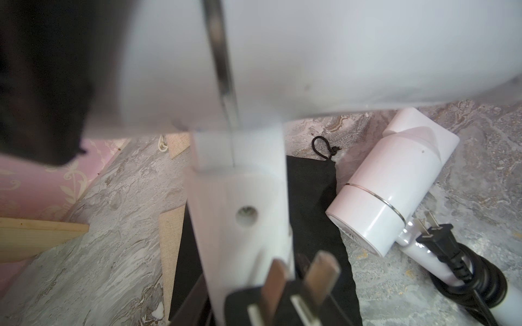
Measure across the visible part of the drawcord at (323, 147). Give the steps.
True size ≈ 4.0 cm
Edge pixels: (312, 140), (334, 155)
Apparent size = sqrt((334 - 312)^2 + (155 - 140)^2) = 27 px
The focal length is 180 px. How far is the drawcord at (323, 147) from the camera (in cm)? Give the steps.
Distance from the camera = focal length * true size / apparent size = 180 * 4.0 / 27 = 26.7 cm
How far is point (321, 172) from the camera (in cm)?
25.2
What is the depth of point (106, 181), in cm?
41.0
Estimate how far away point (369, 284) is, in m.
0.21
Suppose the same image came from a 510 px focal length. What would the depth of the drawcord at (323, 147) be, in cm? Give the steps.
Distance from the camera = focal length * true size / apparent size = 510 * 4.0 / 27 = 75.6 cm
